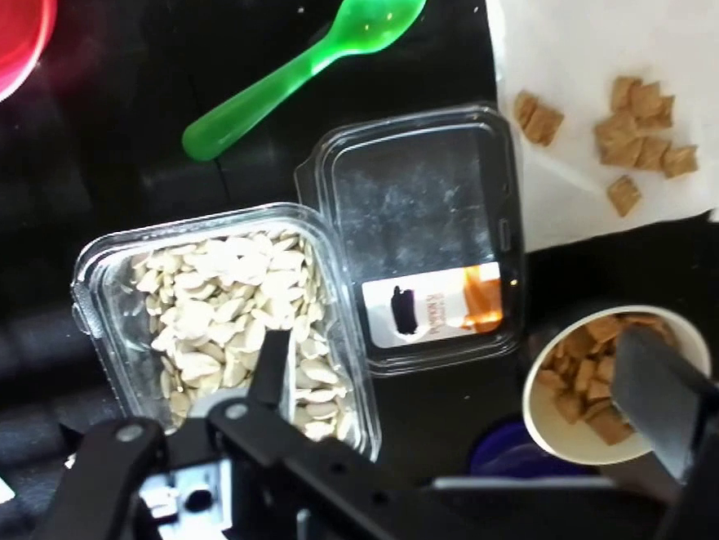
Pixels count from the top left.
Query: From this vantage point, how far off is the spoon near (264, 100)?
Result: 33.8 cm
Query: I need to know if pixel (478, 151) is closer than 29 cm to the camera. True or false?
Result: false
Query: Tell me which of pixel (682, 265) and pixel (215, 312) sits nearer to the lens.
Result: pixel (215, 312)
